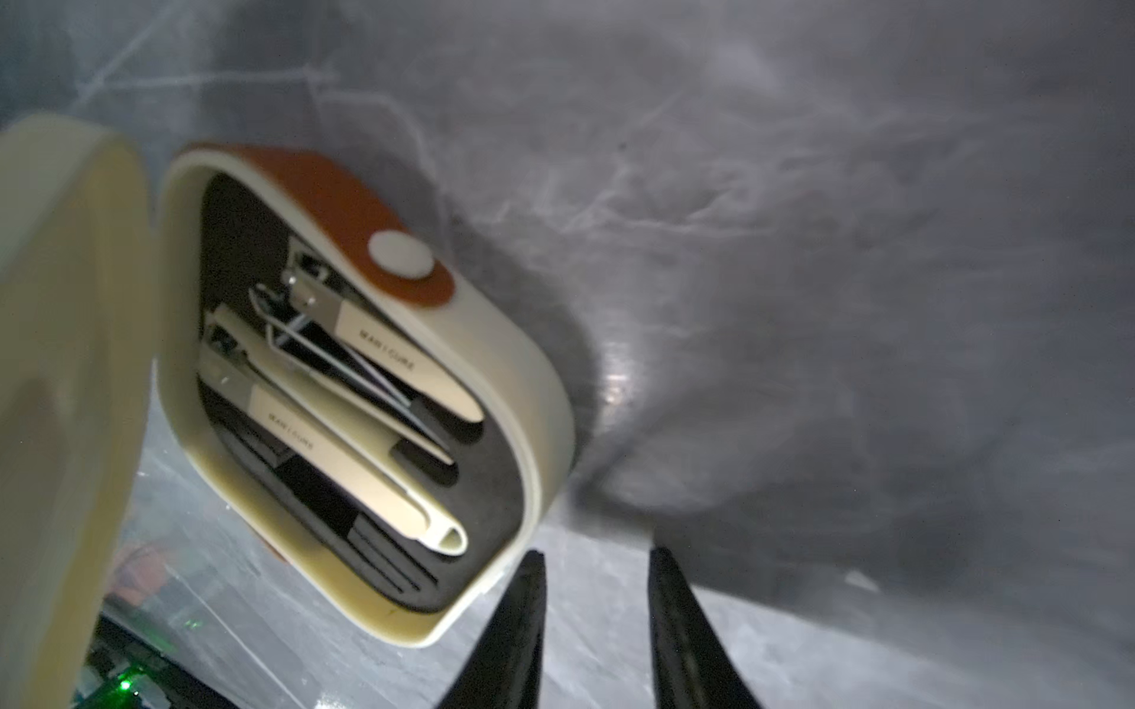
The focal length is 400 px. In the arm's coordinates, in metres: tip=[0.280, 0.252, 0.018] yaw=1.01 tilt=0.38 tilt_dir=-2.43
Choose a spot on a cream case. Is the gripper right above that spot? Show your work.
Cream case: at (278, 284)
Going straight down, the gripper lands at: (591, 546)
Gap right in the image ≈ -0.068 m
Gap up in the image ≈ 0.063 m
Image right, in the arm's axes = (cos(yaw), sin(yaw)) = (cos(1.01), sin(1.01)) = (0.532, 0.847)
Image up, in the arm's axes = (-sin(yaw), cos(yaw)) = (-0.847, 0.532)
Move = gap right × image right + gap up × image up = -0.068 × (0.532, 0.847) + 0.063 × (-0.847, 0.532) = (-0.090, -0.024) m
Goal = tip + move = (0.280, 0.252) + (-0.090, -0.024) = (0.190, 0.228) m
Distance to move = √((-0.090)² + (-0.024)²) = 0.093 m
Lined up (within 0.02 m)? 0.093 ≥ 0.02, so no
